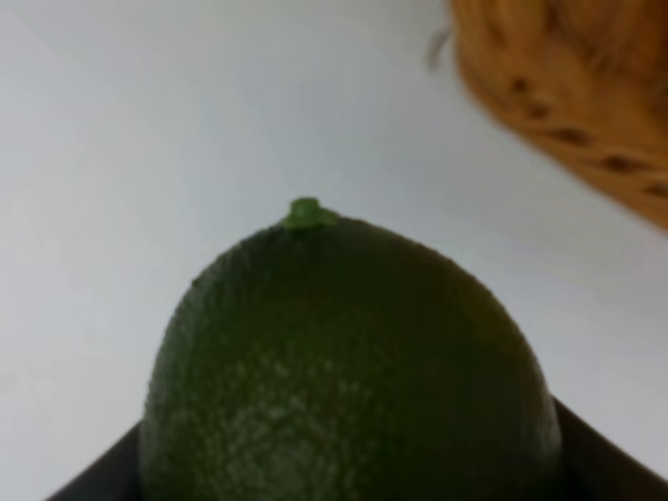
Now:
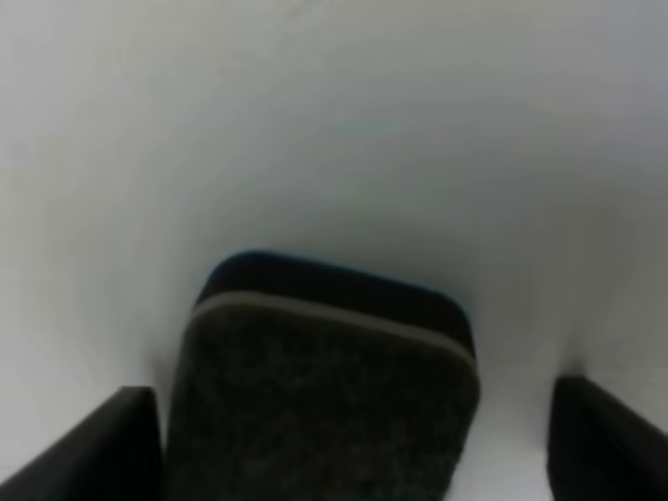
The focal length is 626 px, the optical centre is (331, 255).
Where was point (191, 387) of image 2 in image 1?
out of view
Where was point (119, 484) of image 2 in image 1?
on the gripper
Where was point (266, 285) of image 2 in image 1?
out of view
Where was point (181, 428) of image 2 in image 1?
out of view
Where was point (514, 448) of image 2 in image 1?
out of view
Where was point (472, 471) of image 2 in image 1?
out of view
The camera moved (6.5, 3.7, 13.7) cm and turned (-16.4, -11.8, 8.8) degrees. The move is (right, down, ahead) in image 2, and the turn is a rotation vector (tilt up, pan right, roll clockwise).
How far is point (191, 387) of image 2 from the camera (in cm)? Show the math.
Match in image 1: out of view, so can't triangulate
Depth ≈ 9.9 cm
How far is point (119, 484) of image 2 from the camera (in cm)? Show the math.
Match in image 1: it moves with the camera, so can't triangulate
Depth ≈ 10.0 cm
